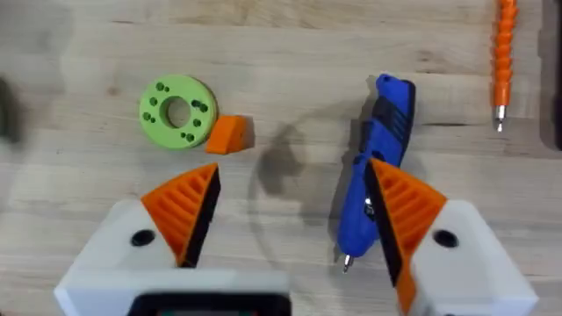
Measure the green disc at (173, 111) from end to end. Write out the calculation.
Physical span: about 9.0 cm
Edges: (140, 111), (216, 111)
Apparent span = 216 - 140 = 76 px
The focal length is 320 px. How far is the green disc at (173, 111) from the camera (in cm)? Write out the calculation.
Depth = focal length * physical span / apparent span = 320 * 9.0 / 76 = 37.9 cm
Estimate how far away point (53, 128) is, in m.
0.405
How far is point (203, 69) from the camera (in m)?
0.389
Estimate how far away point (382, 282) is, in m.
0.392
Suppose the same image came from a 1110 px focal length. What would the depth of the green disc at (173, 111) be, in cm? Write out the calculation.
Depth = focal length * physical span / apparent span = 1110 * 9.0 / 76 = 131.4 cm
